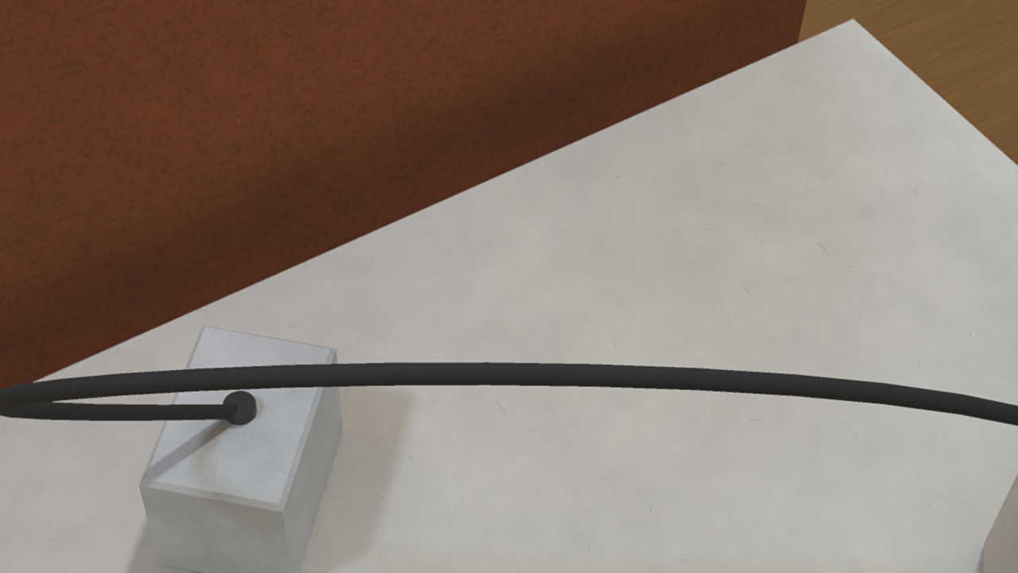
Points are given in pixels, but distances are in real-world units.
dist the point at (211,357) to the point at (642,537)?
approx. 19.1 cm
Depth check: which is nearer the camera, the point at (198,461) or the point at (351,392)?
the point at (198,461)
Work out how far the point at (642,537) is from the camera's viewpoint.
approx. 69.2 cm
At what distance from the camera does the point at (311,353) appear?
approx. 66.9 cm
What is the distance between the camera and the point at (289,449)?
approx. 64.0 cm
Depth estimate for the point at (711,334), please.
approx. 76.1 cm
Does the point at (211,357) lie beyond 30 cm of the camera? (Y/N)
Y
